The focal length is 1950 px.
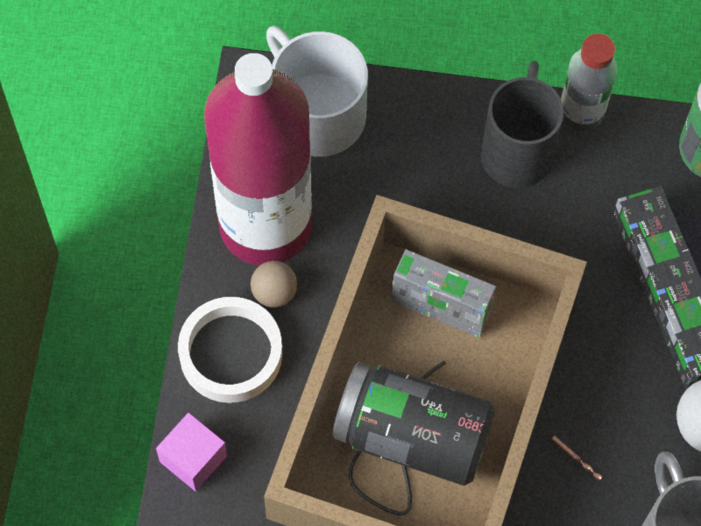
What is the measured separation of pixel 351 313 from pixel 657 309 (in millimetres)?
285

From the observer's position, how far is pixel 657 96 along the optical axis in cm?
263.0

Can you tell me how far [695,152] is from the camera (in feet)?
6.031

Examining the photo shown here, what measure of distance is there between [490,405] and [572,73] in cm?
32.8

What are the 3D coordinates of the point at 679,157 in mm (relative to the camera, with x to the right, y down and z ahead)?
(317, -102, 1880)

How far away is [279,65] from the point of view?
1.840 meters

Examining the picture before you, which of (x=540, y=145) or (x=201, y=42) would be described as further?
(x=201, y=42)

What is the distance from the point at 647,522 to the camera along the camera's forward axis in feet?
5.482

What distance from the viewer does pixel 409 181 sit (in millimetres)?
1868

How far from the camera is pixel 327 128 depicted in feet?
5.974

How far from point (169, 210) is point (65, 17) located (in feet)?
1.065

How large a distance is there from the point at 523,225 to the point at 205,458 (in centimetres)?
38.2

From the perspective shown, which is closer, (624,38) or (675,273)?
(675,273)

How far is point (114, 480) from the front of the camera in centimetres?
242.4

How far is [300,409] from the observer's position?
1.703 meters

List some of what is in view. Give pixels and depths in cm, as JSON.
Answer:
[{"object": "ball", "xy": [273, 284], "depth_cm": 178.3}, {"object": "box", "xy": [665, 274], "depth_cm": 179.4}]

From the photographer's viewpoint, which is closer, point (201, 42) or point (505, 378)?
point (505, 378)

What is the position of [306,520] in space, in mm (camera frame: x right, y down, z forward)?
(-39, 224, 1698)
